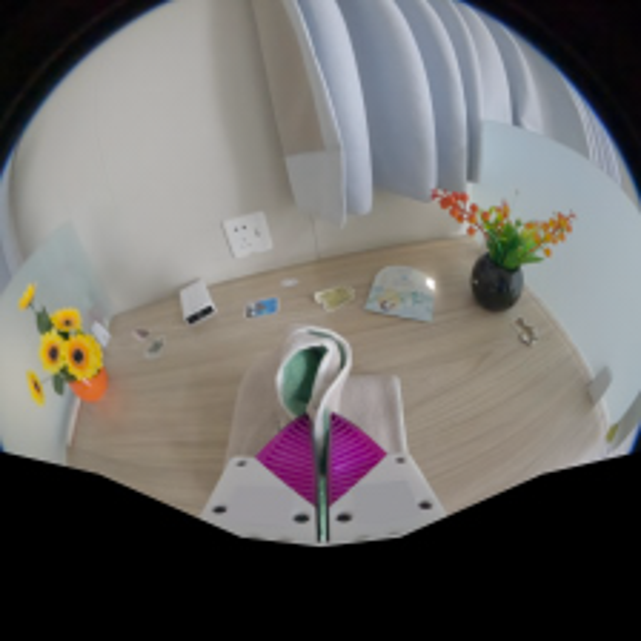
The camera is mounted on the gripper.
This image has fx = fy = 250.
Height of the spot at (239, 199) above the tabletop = 17.5 centimetres
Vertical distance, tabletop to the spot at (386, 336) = 0.0 centimetres
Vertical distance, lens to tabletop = 28.2 centimetres
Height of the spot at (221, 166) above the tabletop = 25.1 centimetres
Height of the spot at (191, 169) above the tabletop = 26.8 centimetres
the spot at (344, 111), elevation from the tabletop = 30.7 centimetres
